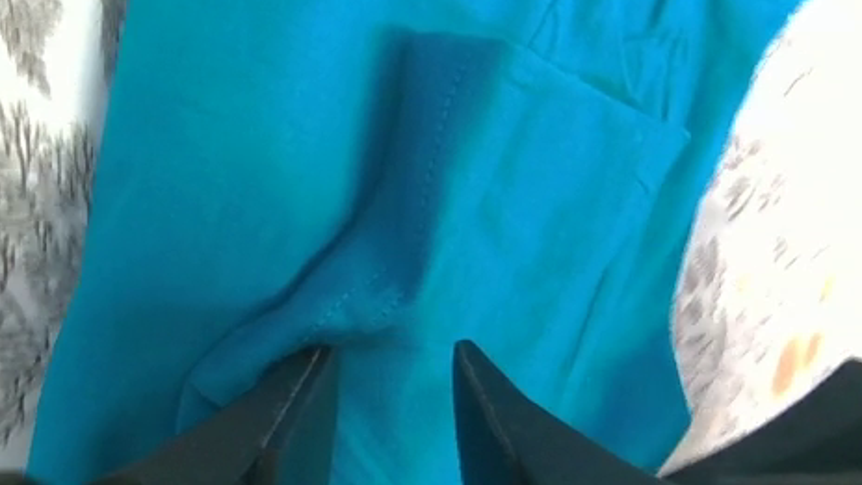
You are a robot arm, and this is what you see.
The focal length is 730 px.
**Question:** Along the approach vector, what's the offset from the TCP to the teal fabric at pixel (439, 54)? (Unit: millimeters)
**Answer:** Roughly 45 mm.

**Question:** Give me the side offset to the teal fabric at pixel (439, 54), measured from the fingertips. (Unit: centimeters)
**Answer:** 1.0 cm to the right, more or less.

